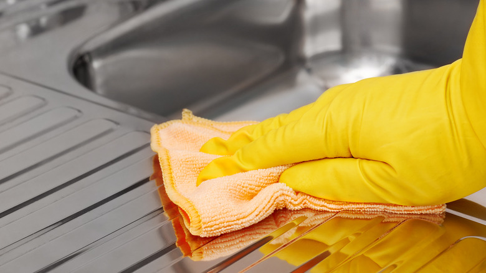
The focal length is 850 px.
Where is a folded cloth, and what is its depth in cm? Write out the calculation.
Location: (233, 189)
Edges: (153, 149), (442, 212)
Apparent size = √((442 - 153)² + (212 - 149)²) = 296 px
Physical size ≈ 17.0 cm
Depth = focal length · physical size / apparent size = 850 · 17.0 / 296 = 48.8 cm
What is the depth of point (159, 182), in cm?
51.7
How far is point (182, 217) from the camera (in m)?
0.480
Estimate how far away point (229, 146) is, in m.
0.529
